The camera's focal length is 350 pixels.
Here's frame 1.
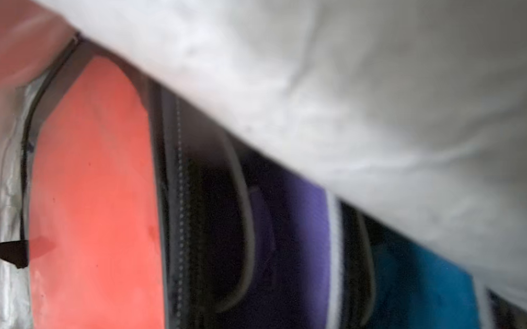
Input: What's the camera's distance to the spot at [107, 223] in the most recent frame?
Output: 12.5 centimetres
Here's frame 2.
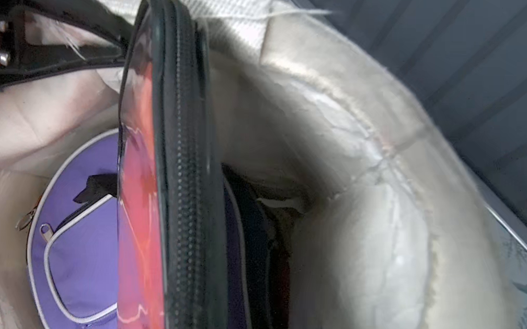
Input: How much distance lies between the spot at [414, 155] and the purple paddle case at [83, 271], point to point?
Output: 23.4 centimetres
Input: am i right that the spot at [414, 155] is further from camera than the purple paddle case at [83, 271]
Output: no
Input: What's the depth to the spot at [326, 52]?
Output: 13.5 centimetres
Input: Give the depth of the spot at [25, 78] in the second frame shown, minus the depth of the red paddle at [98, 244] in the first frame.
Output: 2.4 centimetres
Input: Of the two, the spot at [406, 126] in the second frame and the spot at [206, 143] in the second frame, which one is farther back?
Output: the spot at [406, 126] in the second frame
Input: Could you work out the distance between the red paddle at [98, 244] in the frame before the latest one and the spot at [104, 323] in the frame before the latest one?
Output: 2.9 centimetres
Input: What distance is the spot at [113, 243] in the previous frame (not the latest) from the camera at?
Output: 12.2 centimetres
